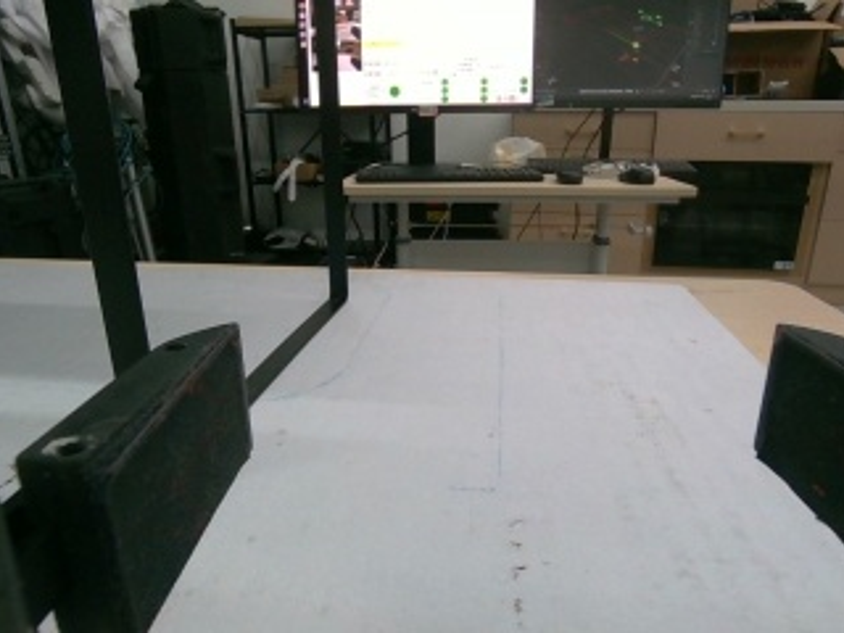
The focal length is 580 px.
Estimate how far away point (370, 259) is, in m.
2.99
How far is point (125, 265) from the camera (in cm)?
15.2
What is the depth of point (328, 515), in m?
0.17
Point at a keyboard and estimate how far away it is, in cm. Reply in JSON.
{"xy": [391, 172], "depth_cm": 135.6}
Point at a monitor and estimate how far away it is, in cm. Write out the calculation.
Location: (629, 54)
Opposite edges: (536, 54), (723, 54)
Span in pixels = 723 - 536 = 187 px
Real span ≈ 45.8 cm
Depth = focal length × real span / span in pixels = 580 × 45.8 / 187 = 142.1 cm
